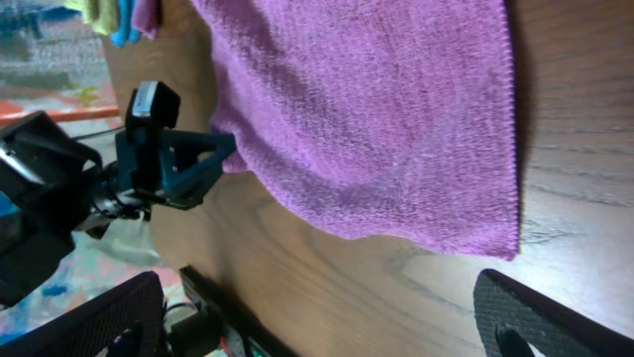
Input: Distance the end effector must still advance to draw level with the purple cloth near [364, 109]?
a. 232 mm
b. 129 mm
Output: b
Input: sideways and vertical correction to aim the gripper at the purple cloth near [364, 109]?
a. right 30 mm, up 26 mm
b. left 30 mm, down 26 mm
c. right 30 mm, down 26 mm
d. left 30 mm, up 26 mm
Output: a
